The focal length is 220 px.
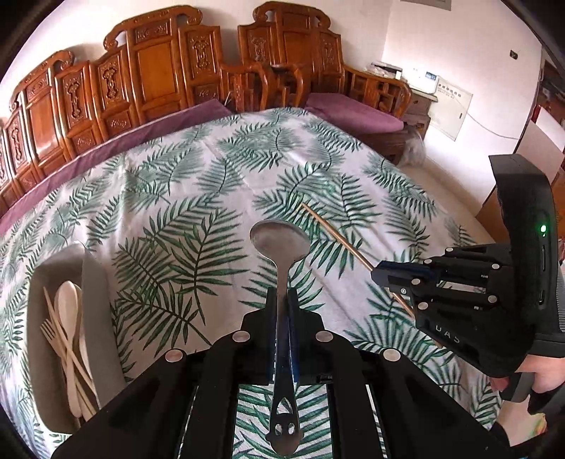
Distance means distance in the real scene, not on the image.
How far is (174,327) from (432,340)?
26.9cm

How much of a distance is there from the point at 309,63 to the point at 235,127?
102.6 cm

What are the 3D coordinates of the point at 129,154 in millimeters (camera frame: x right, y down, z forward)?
(-352, -199, 381)

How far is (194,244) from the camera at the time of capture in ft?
0.796

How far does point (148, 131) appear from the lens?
720mm

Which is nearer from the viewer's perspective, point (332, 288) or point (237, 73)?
point (332, 288)

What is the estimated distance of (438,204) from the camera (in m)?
0.325

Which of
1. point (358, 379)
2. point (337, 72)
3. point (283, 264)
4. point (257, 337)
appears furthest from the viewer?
point (337, 72)

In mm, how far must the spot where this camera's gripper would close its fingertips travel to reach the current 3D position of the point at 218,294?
101

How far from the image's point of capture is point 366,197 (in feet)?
1.030

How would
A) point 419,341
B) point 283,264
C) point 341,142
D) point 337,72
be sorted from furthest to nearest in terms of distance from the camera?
1. point 337,72
2. point 341,142
3. point 419,341
4. point 283,264

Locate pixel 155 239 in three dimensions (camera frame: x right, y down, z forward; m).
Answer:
(-0.161, -0.001, 0.244)

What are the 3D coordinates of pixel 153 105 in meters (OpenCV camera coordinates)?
(-0.638, -0.669, 0.785)

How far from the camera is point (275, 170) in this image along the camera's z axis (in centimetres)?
34.3

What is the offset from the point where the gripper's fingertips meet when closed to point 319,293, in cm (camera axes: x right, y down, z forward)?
(3.8, 2.0, 8.3)

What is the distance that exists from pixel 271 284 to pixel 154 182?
0.890 feet

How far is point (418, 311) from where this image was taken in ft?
0.370

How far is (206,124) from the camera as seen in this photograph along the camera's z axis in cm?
46.0

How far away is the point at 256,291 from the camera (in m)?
0.212

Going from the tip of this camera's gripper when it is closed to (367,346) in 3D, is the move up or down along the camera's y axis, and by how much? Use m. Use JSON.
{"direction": "down", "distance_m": 0.067}

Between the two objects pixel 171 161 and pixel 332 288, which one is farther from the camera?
pixel 171 161

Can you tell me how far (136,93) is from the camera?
69.7cm

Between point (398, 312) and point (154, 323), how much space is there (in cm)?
25.5

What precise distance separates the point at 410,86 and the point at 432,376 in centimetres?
182.8

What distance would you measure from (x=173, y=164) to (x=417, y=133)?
1.633 meters

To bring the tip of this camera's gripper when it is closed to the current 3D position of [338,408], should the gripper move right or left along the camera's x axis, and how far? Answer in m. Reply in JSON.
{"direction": "right", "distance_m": 0.016}

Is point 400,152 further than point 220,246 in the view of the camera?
Yes
